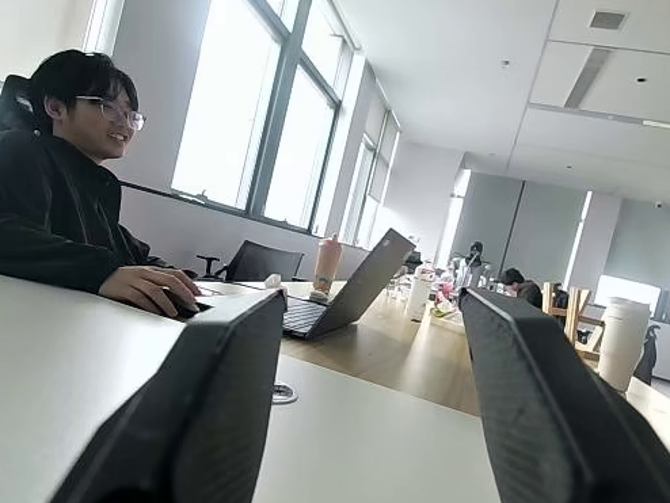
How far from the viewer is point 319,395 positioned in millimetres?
460

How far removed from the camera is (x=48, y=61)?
1.026 m

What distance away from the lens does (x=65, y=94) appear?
101.4 centimetres

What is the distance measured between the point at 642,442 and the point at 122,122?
1.184 metres

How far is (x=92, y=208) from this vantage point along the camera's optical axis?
3.289 ft

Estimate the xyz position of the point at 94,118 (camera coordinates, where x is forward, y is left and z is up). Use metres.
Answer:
(1.021, 0.552, 0.302)

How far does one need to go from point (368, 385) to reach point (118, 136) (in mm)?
882

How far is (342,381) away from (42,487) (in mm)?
361

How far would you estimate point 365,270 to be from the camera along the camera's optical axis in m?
0.807

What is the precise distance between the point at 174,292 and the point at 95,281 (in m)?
0.132

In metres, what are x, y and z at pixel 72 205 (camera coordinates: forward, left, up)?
(0.944, 0.565, 0.096)

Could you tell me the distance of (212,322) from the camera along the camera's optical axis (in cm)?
7.5

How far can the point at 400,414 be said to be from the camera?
455 mm

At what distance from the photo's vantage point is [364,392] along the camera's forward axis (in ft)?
1.665

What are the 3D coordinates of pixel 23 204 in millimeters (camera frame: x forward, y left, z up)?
(835, 590, 87)

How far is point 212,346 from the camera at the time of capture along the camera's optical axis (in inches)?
2.67
